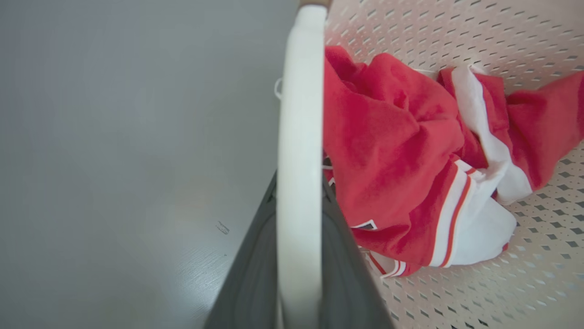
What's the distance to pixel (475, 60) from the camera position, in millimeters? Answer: 192 millimeters.
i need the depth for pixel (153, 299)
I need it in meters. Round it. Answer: 0.32 meters.
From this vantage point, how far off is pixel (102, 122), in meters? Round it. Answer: 0.31 meters.
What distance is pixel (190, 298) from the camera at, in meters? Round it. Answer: 0.32 meters.
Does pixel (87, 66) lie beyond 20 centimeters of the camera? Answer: Yes.
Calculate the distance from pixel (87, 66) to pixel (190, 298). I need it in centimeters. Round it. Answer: 37 centimeters.
